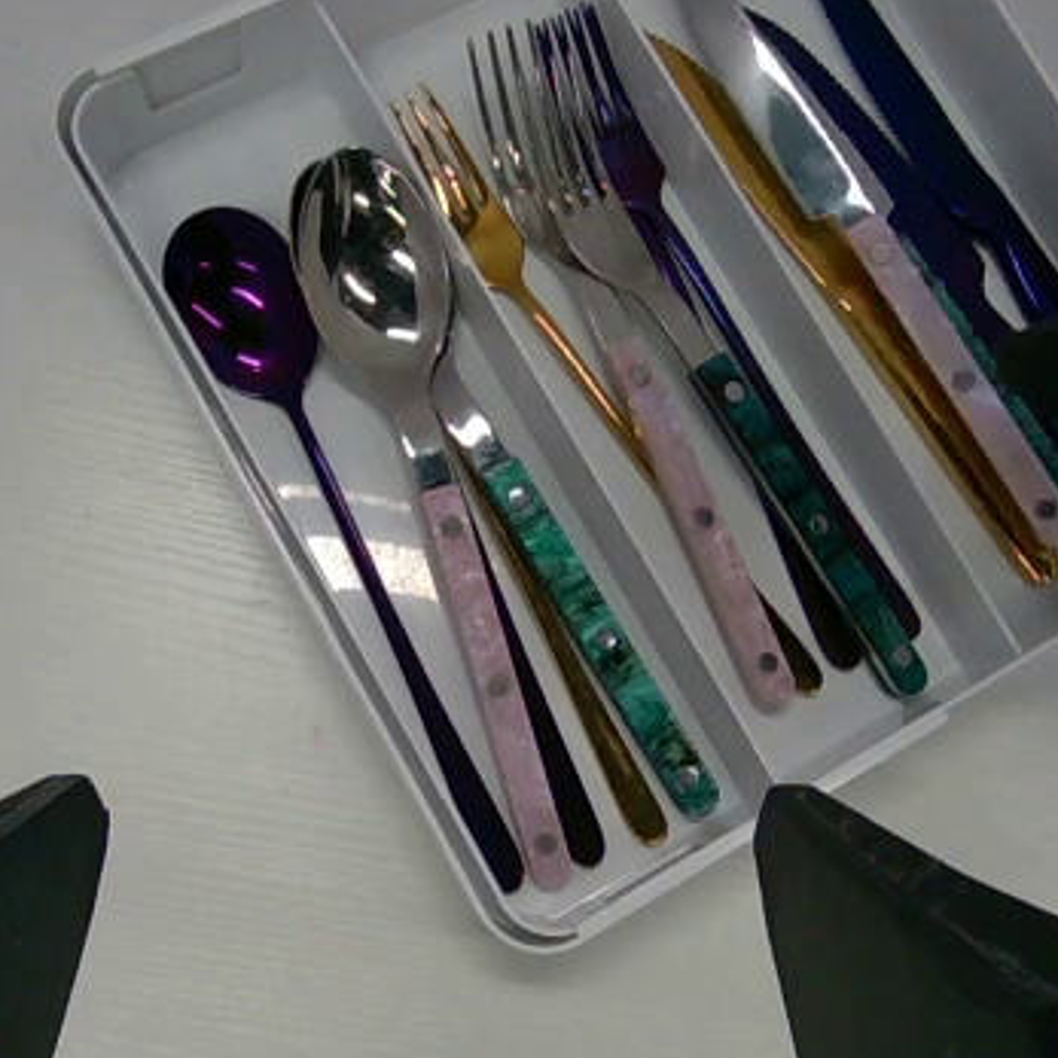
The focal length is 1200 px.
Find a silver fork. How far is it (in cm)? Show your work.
Pixel: (522, 147)
Edges: (492, 81), (776, 709)
Span in the image = √((776 - 492)² + (709 - 81)²) = 689 px
Physical span ≈ 21.0 cm
Distance = focal length × physical span / span in the image = 1200 × 21.0 / 689 = 36.6 cm
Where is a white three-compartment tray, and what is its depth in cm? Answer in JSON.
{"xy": [202, 117], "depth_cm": 35.5}
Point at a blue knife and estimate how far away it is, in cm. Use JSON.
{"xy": [968, 193], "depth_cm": 37.6}
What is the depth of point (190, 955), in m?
0.329
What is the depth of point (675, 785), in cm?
33.1
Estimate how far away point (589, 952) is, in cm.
33.7
